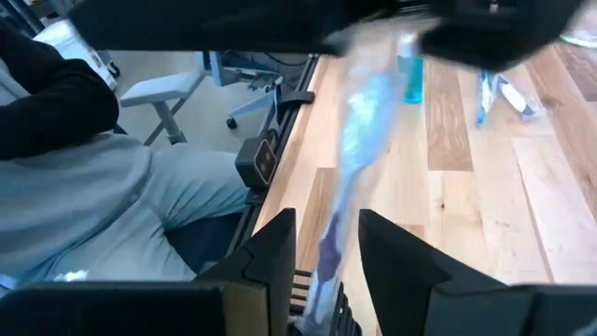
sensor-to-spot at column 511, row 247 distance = 10 inches
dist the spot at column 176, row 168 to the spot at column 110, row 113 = 7 inches
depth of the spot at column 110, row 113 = 25 inches
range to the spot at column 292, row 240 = 3 inches
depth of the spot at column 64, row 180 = 22 inches
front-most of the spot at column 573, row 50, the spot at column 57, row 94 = The spot at column 573, row 50
